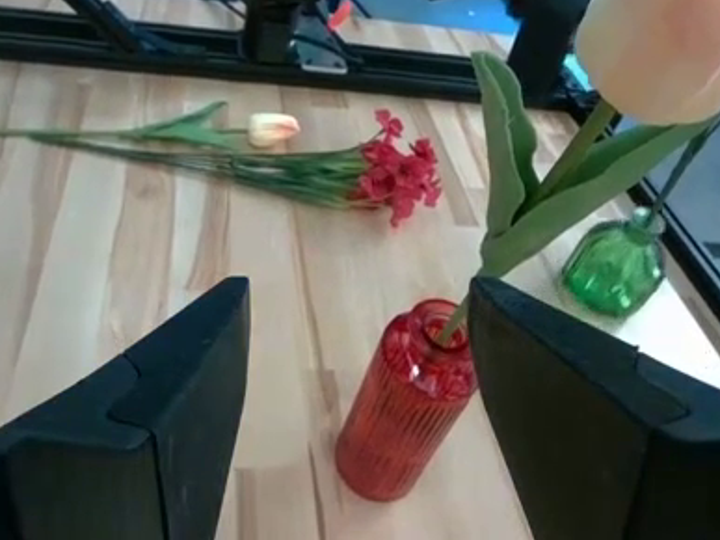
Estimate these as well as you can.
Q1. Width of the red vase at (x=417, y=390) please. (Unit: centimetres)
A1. To fit around the red vase at (x=417, y=390), the fingers should spread 4.8cm.

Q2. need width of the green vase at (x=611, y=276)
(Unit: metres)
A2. The physical width of the green vase at (x=611, y=276) comes out to 0.067m.

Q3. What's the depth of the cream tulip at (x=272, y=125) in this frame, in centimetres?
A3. The depth of the cream tulip at (x=272, y=125) is 54.9cm.

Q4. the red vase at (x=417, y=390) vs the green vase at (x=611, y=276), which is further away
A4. Of the red vase at (x=417, y=390) and the green vase at (x=611, y=276), the more remote from the camera is the green vase.

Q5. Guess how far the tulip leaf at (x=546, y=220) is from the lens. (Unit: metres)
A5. The tulip leaf at (x=546, y=220) lies at roughly 0.170m from the camera.

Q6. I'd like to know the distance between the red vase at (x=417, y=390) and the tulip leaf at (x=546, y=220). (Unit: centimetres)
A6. In the real scene, the red vase at (x=417, y=390) and the tulip leaf at (x=546, y=220) are separated by 13.5cm, point to point.

